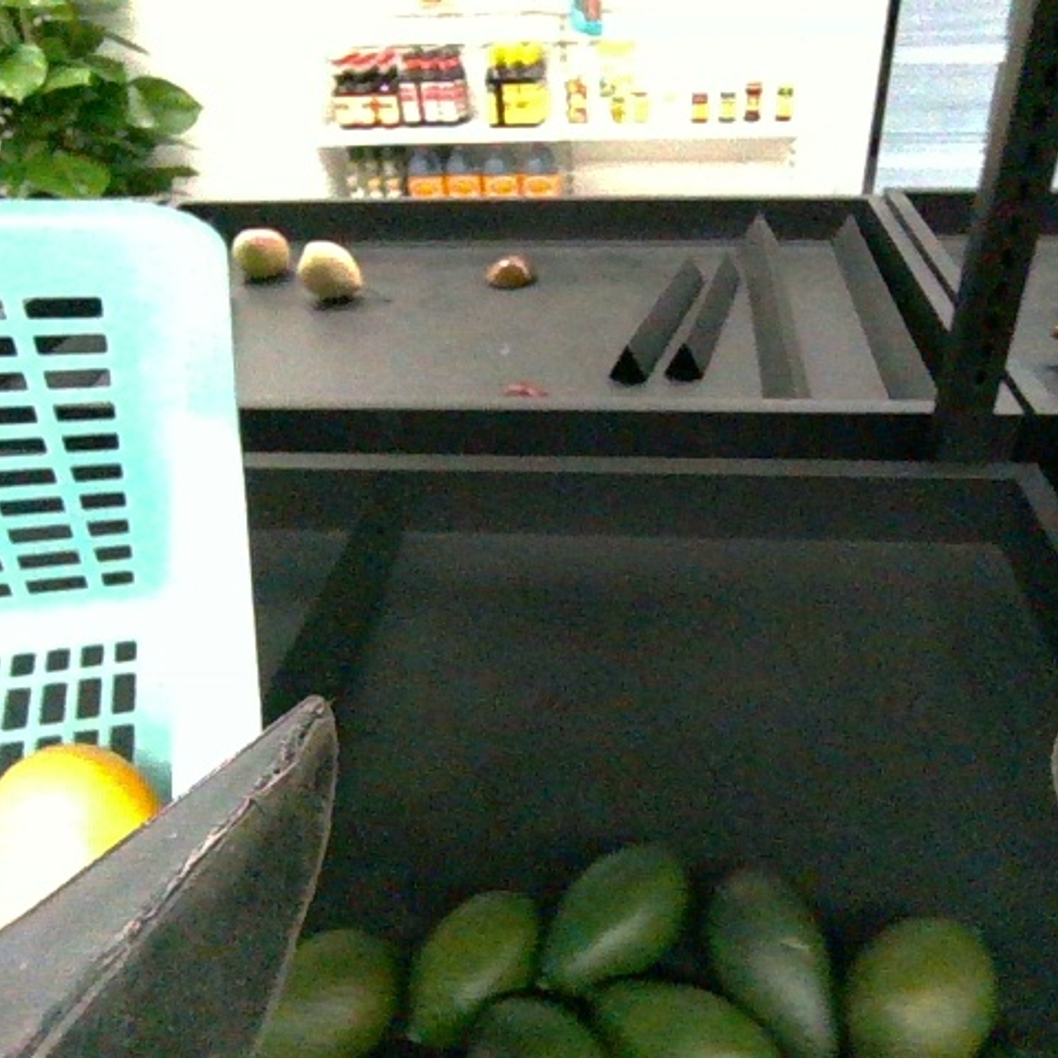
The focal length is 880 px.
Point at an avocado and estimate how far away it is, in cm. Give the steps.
Location: (765, 942)
Endpoints: (720, 980), (827, 953)
Apparent span = √((827 − 720)² + (980 − 953)²) = 110 px
Actual span ≈ 5.4 cm
Distance = focal length × actual span ÷ apparent span = 880 × 5.4 ÷ 110 = 43.2 cm
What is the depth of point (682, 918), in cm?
46.0
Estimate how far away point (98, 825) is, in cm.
30.0
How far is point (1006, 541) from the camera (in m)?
0.784
